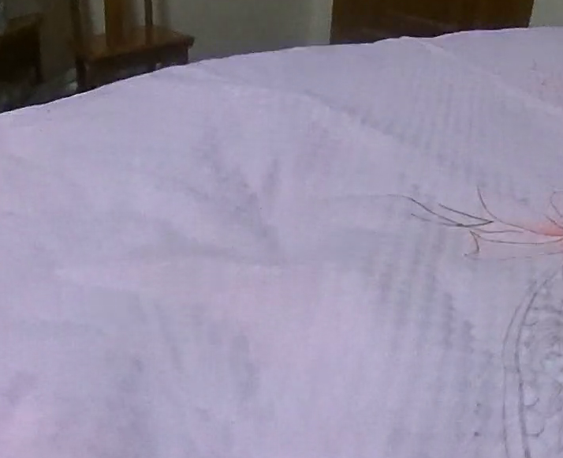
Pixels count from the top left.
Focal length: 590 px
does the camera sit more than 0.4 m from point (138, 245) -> No
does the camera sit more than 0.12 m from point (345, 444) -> Yes
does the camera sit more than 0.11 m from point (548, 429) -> Yes
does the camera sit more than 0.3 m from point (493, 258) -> No
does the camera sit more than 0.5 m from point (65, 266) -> No
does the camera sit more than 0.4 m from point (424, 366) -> No
